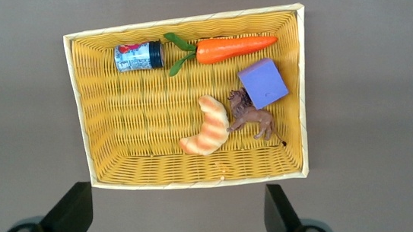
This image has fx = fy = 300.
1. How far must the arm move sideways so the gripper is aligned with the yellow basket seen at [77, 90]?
Left 19.7 cm.
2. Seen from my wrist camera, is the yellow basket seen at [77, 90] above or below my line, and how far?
Up 0.8 cm.
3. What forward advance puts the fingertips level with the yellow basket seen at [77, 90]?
Approximately 34.5 cm.
